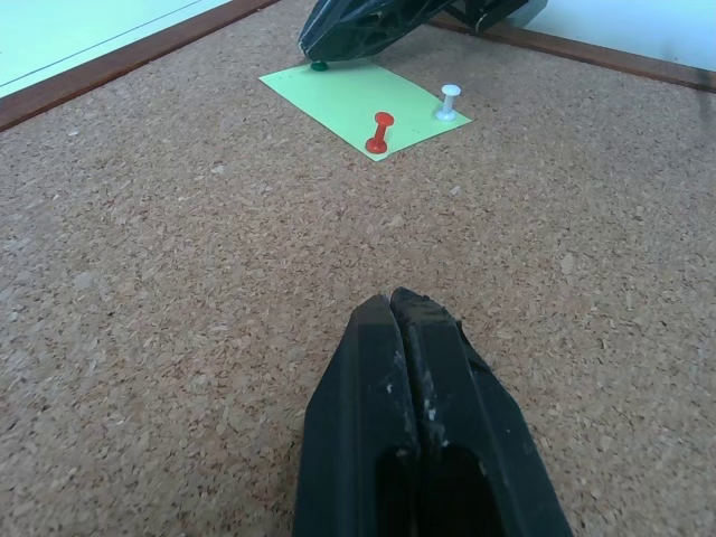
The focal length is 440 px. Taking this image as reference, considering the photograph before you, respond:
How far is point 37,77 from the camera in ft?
0.663

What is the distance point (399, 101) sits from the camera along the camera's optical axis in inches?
6.95

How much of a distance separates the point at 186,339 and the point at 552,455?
0.082m

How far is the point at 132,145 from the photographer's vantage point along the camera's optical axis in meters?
0.150

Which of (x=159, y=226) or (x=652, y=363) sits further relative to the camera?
(x=159, y=226)

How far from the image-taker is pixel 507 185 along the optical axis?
14.4 cm

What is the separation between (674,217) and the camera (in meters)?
0.136

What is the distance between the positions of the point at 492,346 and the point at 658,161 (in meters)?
0.110

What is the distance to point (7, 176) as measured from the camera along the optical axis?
136 mm

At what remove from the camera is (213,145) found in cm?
15.1

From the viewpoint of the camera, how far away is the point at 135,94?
17.3 centimetres

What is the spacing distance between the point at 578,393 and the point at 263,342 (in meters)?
0.071

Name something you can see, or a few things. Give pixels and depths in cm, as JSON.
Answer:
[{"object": "green pushpin", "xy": [318, 65], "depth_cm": 19.5}]

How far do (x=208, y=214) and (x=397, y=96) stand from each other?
9.6 centimetres

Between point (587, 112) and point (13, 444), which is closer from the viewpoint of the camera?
point (13, 444)

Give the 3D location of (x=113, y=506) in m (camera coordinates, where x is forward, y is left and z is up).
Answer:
(0.077, 0.044, -0.042)

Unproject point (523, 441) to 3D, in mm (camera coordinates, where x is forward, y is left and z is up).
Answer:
(63, -24, -24)

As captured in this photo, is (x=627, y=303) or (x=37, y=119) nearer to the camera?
(x=627, y=303)
